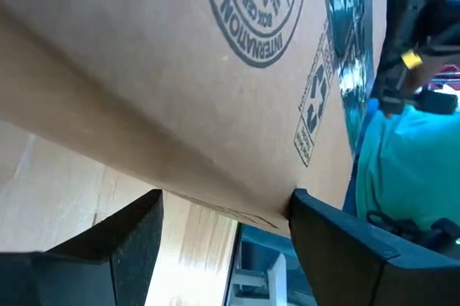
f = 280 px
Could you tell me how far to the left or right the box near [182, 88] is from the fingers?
left by 1.2 cm
